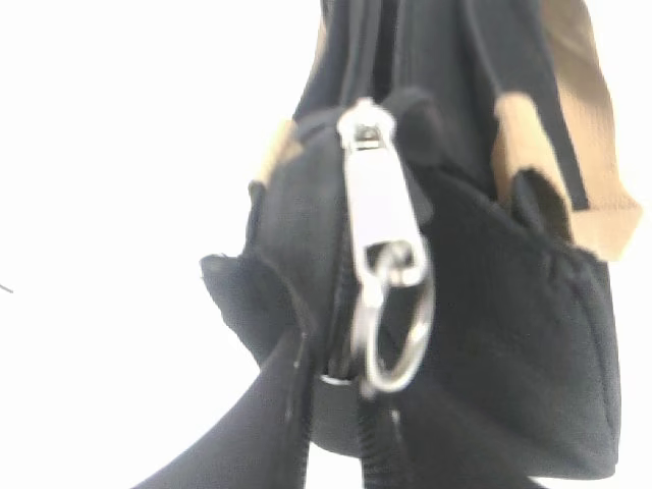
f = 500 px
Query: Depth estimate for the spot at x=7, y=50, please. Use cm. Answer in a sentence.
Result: The spot at x=7, y=50 lies at roughly 41.6 cm from the camera.
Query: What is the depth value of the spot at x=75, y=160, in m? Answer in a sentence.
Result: The spot at x=75, y=160 appears at a camera distance of 0.356 m.
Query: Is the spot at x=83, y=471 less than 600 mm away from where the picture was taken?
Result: Yes.
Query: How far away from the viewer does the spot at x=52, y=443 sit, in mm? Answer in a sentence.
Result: The spot at x=52, y=443 appears at a camera distance of 266 mm.
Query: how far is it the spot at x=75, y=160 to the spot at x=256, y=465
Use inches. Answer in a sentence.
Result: The distance of the spot at x=75, y=160 from the spot at x=256, y=465 is about 13.5 in.
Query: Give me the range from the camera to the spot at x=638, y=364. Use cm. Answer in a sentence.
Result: The estimated depth of the spot at x=638, y=364 from the camera is 23.4 cm.
